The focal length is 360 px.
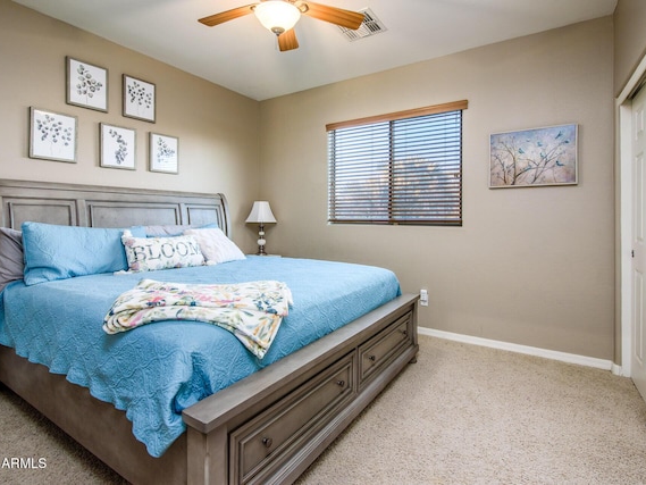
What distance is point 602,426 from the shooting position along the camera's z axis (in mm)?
1953

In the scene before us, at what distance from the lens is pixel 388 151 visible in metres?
3.74

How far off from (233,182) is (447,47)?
2.66m

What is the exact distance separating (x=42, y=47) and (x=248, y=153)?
7.08 ft

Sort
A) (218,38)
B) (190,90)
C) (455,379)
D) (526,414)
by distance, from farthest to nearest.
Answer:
(190,90)
(218,38)
(455,379)
(526,414)

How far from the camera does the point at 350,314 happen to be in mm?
2126

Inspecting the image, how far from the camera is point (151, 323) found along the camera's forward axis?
138cm

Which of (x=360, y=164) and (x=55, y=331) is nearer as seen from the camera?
(x=55, y=331)

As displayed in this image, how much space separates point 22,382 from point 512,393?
298 cm

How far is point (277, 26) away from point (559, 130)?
2.27m

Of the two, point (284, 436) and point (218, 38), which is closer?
point (284, 436)

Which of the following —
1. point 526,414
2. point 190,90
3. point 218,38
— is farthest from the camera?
point 190,90

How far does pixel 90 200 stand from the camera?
2.95 metres

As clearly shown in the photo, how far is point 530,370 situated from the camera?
2.69 meters

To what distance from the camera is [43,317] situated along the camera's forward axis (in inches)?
72.9

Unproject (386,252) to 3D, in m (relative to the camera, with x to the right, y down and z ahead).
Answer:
(0.66, 0.11, 3.74)

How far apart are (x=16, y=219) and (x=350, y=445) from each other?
2.65m

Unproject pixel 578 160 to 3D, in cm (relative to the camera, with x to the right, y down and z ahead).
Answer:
(199, -64, 278)

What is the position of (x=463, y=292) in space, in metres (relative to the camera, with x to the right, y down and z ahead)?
(1.30, 0.46, 3.32)

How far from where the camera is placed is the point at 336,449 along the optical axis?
1.78 meters

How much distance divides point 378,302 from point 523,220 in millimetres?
1533

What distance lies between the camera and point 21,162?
267 centimetres

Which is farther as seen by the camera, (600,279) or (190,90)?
(190,90)
